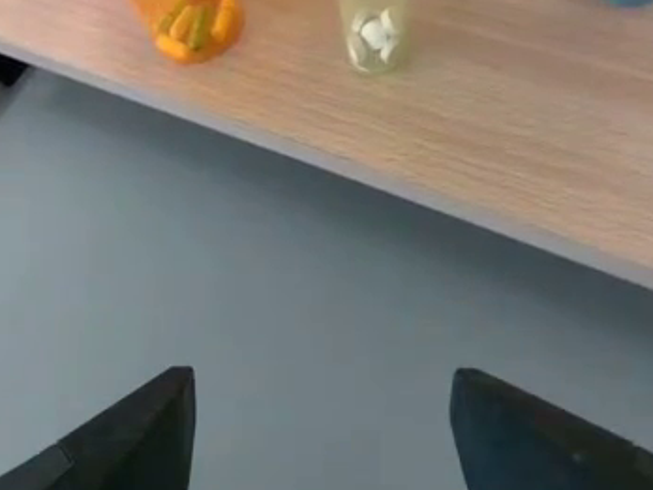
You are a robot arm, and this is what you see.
So how far away from us is point 530,111 in this picture in cm?

Approx. 21.1 centimeters

How far back from the lens is point 252,196 in cm?

Approx. 26.7 centimeters

Point 306,92 — depth in cm?

Approx. 22.8 centimeters

what depth is point 316,40 at
(Unit: cm)

Approx. 23.9 centimeters

